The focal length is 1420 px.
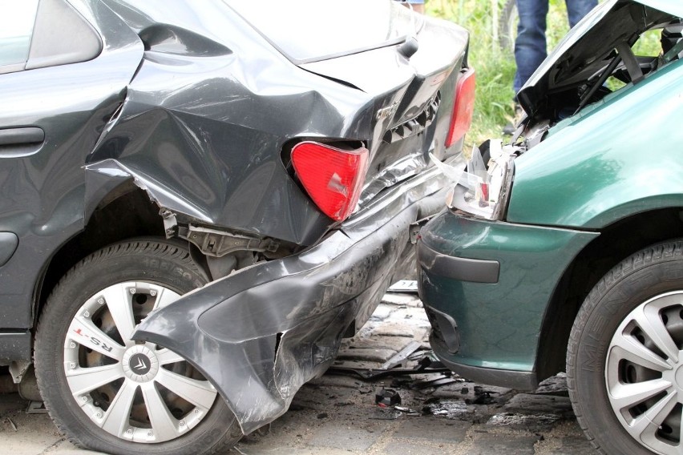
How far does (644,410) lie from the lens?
4.29m

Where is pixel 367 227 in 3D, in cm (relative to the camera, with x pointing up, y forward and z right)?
(0, 497, 9)

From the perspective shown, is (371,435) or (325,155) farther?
(371,435)

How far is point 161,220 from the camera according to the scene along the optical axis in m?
4.97

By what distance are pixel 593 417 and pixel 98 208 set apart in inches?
67.9

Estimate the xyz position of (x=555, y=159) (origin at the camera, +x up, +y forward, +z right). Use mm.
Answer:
(209, 4384, 659)

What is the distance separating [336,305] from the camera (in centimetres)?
465

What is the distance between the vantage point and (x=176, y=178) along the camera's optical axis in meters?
4.44

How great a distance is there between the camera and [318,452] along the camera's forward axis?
5.06 m

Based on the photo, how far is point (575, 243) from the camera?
4.31 metres

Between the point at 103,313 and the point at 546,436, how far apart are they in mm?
1623

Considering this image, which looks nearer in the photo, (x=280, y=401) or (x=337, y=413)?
(x=280, y=401)

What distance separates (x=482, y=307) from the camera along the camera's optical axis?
4.57 metres

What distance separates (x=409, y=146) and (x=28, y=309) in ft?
5.63

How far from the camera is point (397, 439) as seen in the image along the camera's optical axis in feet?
17.0

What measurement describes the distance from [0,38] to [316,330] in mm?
1512

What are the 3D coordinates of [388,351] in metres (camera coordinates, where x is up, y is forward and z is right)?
(-0.58, 6.71, 0.22)

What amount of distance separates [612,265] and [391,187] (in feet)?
3.89

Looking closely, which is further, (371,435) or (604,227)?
(371,435)

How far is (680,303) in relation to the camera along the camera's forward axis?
4.13m

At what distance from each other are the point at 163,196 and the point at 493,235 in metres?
1.05
